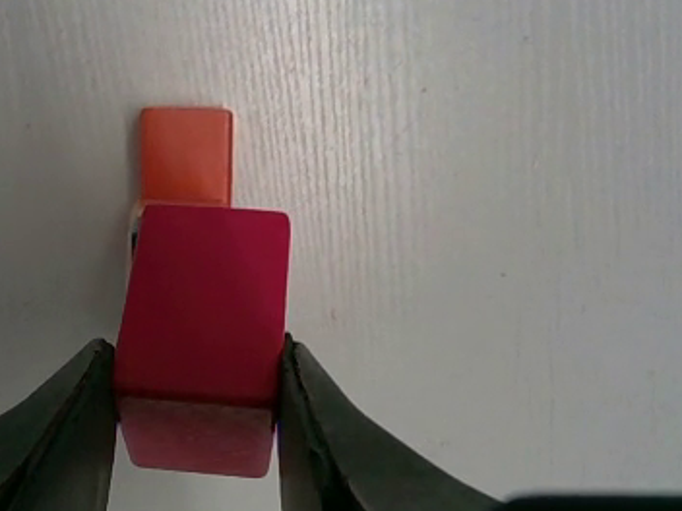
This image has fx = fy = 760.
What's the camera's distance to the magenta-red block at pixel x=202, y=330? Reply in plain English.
13.9 centimeters from the camera.

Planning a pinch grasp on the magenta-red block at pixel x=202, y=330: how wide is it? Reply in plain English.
Close to 3.0 centimeters.

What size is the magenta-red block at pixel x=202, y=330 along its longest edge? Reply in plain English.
Around 5.6 centimeters long.

